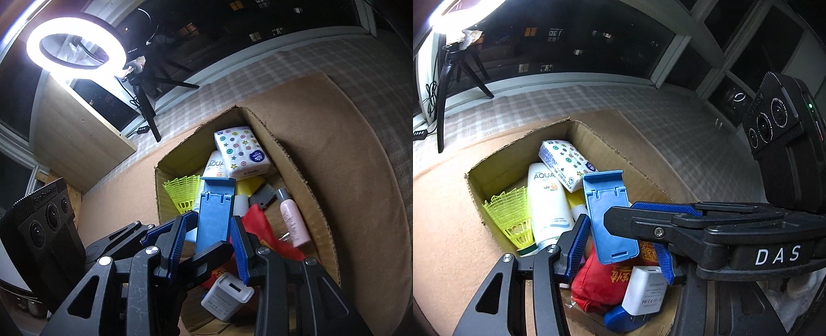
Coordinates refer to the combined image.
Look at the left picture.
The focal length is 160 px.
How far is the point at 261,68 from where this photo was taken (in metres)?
0.301

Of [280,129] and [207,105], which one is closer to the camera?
[280,129]

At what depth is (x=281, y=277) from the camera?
0.056 metres

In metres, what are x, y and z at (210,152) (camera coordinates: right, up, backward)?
(0.005, 0.043, -0.259)

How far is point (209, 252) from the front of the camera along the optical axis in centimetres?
9.7

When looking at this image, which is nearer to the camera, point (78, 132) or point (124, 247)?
point (124, 247)

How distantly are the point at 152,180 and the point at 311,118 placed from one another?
344mm

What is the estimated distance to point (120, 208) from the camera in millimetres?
405

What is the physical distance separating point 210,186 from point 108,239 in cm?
11.7

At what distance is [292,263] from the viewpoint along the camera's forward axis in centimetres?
7.0

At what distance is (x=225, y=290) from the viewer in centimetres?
11.1

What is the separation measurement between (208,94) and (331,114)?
0.295m

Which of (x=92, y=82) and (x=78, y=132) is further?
(x=78, y=132)

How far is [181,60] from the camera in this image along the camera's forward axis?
0.367 metres

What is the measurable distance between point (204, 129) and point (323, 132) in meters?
0.178

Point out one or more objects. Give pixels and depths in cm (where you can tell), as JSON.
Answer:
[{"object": "ring light", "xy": [75, 48]}, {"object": "pink bottle", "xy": [293, 221], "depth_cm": 14.5}]

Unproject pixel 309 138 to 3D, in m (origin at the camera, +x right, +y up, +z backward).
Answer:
(0.146, 0.059, -0.190)

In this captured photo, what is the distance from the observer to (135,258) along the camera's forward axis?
0.070 m
